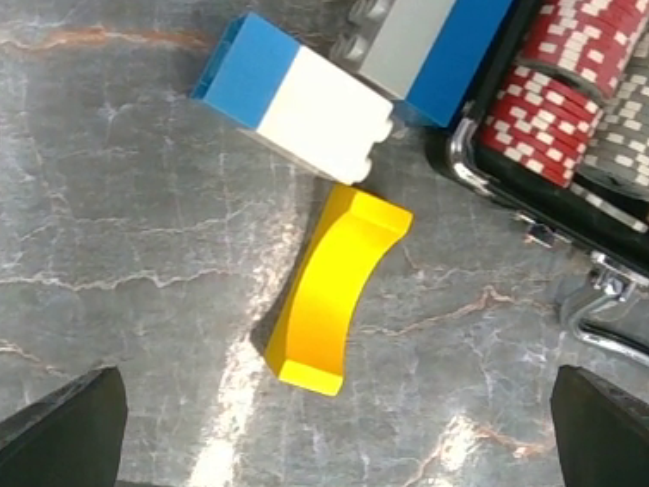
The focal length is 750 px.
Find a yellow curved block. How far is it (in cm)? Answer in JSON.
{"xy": [364, 224], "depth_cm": 27.4}
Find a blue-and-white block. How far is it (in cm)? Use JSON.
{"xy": [317, 116], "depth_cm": 24.7}
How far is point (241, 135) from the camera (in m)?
0.272
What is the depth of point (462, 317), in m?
0.324
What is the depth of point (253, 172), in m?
0.276
